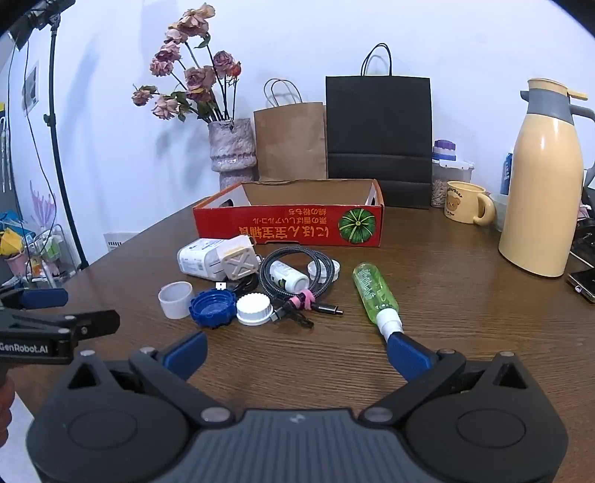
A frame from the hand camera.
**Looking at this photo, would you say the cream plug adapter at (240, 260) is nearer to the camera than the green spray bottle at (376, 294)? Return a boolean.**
false

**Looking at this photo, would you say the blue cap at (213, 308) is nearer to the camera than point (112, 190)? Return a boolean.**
true

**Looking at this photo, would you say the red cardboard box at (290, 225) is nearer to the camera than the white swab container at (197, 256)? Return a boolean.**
false

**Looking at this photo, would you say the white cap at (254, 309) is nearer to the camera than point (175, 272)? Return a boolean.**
true

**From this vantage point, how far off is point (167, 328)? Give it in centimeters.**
around 28.8 centimeters

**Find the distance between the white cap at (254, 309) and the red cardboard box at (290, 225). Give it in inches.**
around 7.8 inches

